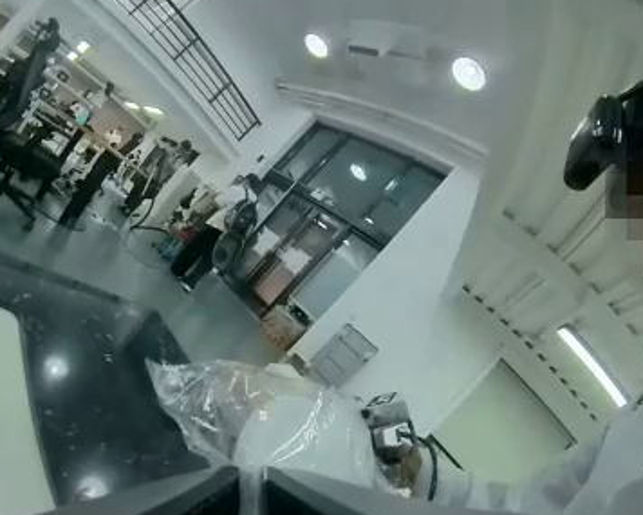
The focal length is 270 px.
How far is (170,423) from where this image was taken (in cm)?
25.1

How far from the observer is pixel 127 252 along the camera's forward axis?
235.3 centimetres

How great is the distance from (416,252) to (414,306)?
879 mm

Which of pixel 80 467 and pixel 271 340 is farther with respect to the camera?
pixel 271 340

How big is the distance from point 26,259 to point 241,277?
4610 mm

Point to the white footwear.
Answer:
(282, 412)

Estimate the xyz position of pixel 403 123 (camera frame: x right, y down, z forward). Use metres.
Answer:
(1.623, -2.580, 5.423)

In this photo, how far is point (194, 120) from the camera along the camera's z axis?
5.515 metres

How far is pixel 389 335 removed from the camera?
4010 mm

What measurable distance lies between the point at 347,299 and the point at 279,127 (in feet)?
15.132

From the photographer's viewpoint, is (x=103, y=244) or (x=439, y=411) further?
(x=439, y=411)

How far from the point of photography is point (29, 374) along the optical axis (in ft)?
0.488

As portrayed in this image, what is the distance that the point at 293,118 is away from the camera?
6.646m

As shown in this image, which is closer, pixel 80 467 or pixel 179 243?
pixel 80 467

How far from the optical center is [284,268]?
540.1cm

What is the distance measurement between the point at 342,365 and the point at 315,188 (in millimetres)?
3736

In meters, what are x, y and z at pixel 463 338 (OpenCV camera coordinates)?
(2.070, 1.048, 3.782)

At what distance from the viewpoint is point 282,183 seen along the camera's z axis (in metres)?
6.267
